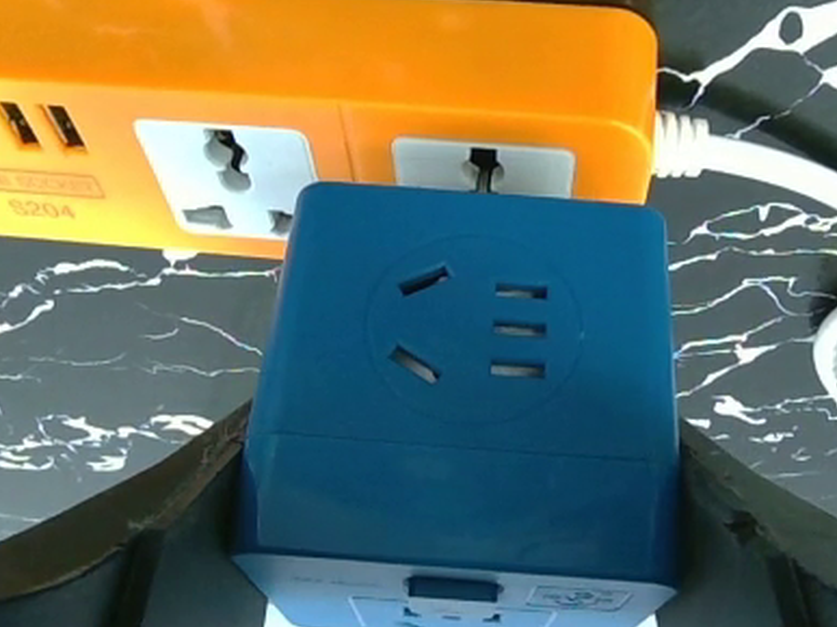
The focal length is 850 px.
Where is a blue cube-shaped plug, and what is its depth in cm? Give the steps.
Location: (461, 455)
Edge pixels: (255, 399), (676, 431)
Apparent span = sqrt((676 - 255)^2 + (431 - 399)^2) = 422 px
Physical span: about 5.7 cm
Distance = focal length * physical span / apparent span = 850 * 5.7 / 422 = 11.5 cm
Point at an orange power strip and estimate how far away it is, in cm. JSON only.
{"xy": [63, 109], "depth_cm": 16.1}
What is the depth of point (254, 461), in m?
0.111
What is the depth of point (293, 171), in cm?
16.4
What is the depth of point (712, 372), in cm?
26.4
